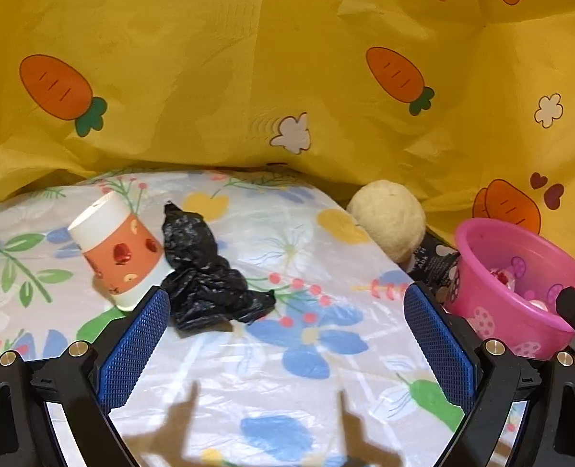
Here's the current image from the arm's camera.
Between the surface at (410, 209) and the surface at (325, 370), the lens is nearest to the surface at (325, 370).
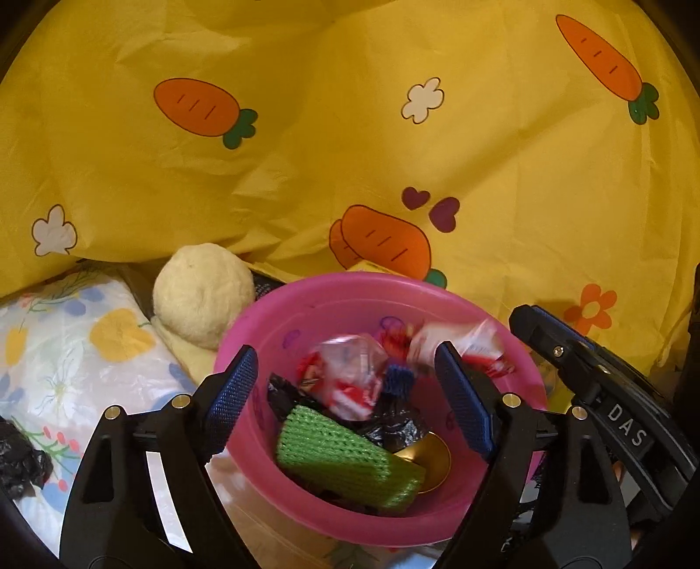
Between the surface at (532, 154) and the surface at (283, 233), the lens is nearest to the surface at (532, 154).
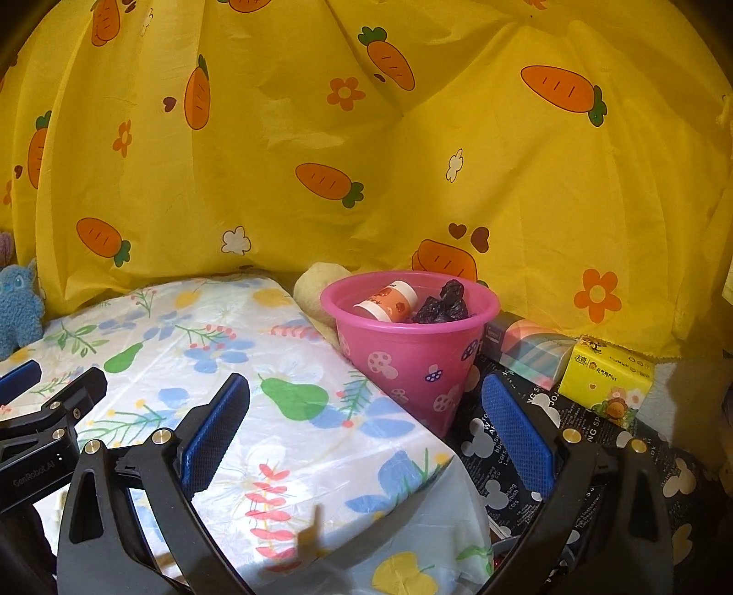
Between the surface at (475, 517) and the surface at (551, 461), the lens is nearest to the surface at (551, 461).
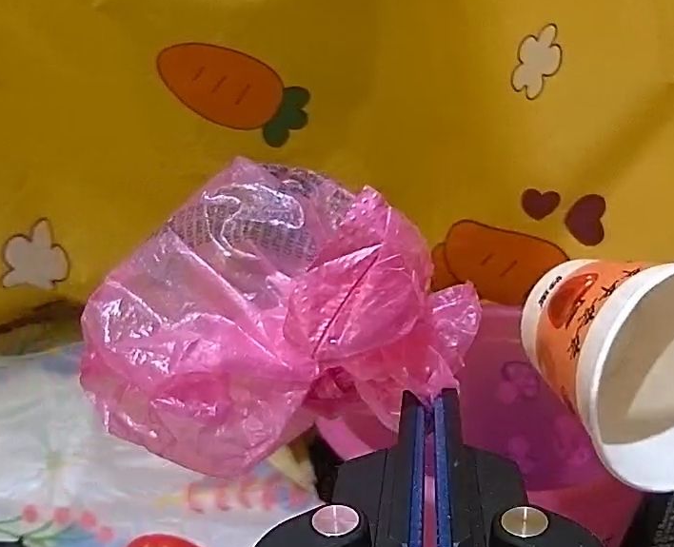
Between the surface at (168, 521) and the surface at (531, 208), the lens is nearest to the surface at (168, 521).
